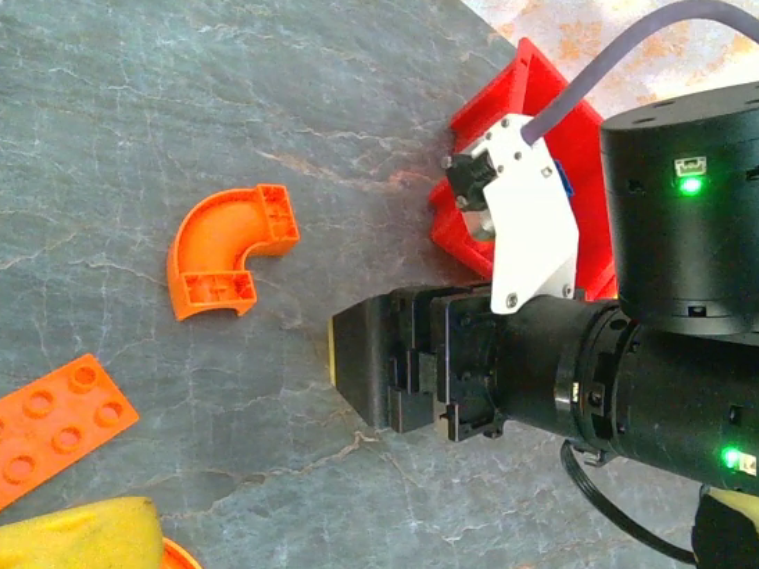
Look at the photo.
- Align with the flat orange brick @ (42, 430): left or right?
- Left.
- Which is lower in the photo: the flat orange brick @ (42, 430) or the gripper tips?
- The gripper tips.
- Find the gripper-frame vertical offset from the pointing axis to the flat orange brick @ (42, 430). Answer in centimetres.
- 4.5 cm down.
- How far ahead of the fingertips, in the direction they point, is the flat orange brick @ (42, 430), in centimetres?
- 8.1 cm.
